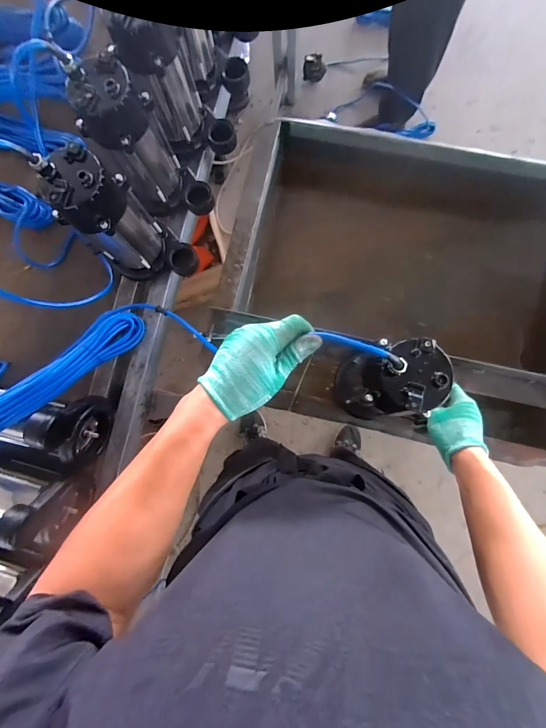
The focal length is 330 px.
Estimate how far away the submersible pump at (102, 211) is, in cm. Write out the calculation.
Endpoints: (35, 154), (177, 274)
Actual size ≈ 29.9 cm
Size in pixels = √((177 − 35)² + (274 − 154)²) = 186 px
Depth = focal length × actual size ÷ size in pixels = 330 × 29.9 ÷ 186 = 53.0 cm
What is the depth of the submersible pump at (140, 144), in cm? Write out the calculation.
Endpoints: (88, 58), (200, 215)
Actual size ≈ 31.6 cm
Size in pixels = √((200 − 88)² + (215 − 58)²) = 193 px
Depth = focal length × actual size ÷ size in pixels = 330 × 31.6 ÷ 193 = 54.0 cm
